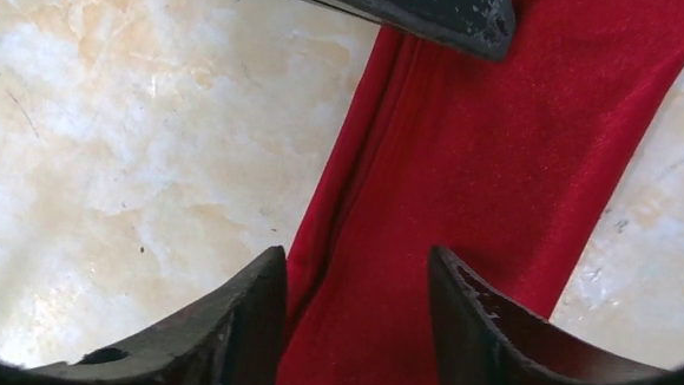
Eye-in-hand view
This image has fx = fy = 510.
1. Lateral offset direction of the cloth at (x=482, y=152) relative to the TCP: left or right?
Right
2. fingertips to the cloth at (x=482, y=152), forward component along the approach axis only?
Around 3.1 centimeters
